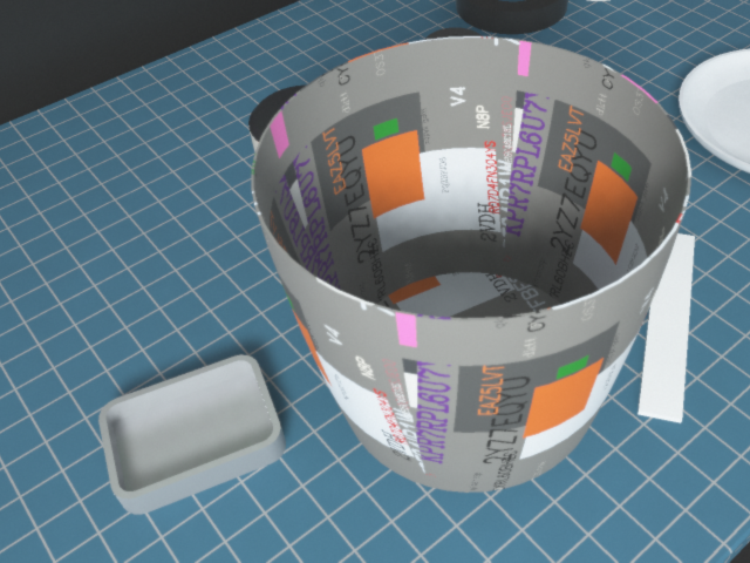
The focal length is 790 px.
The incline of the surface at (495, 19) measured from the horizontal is 90°.
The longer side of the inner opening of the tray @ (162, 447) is 3.5 inches.
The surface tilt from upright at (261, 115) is 89°.
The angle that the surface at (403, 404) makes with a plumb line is 6°.
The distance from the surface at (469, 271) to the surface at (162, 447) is 9.0 inches.
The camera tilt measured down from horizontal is 48°.
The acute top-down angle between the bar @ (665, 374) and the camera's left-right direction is 72°.
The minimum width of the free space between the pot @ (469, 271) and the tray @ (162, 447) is 1.4 inches.
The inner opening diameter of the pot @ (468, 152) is 7.9 inches.
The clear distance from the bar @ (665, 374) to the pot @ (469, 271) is 0.9 inches.
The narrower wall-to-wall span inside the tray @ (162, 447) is 2.5 inches.
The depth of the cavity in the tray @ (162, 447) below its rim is 0.6 inches.
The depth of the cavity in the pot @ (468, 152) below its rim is 6.8 inches.
